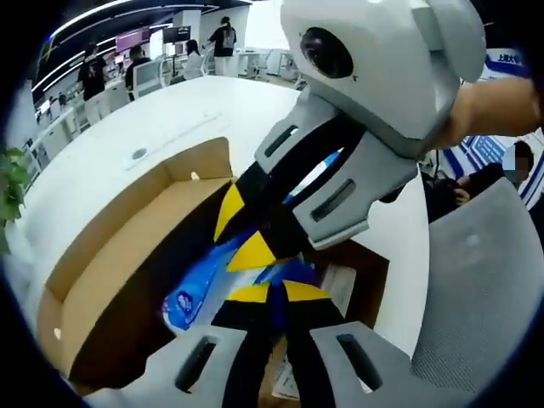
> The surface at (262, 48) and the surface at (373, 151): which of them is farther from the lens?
The surface at (262, 48).
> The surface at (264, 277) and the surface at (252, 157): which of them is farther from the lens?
The surface at (252, 157).
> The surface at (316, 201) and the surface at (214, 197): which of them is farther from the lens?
The surface at (214, 197).
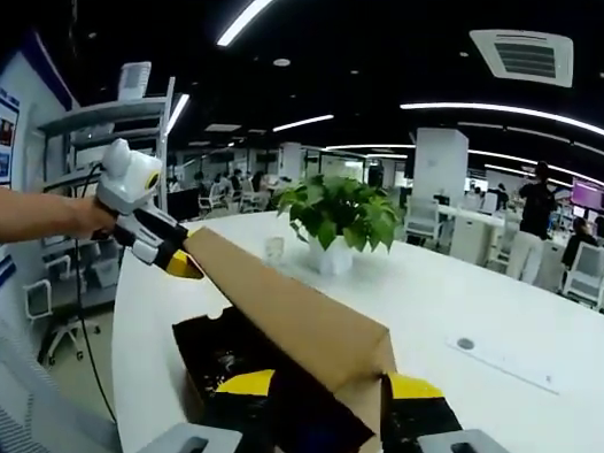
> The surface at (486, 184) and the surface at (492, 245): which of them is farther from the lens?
The surface at (486, 184).
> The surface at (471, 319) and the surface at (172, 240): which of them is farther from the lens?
The surface at (471, 319).
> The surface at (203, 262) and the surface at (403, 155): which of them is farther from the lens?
The surface at (403, 155).
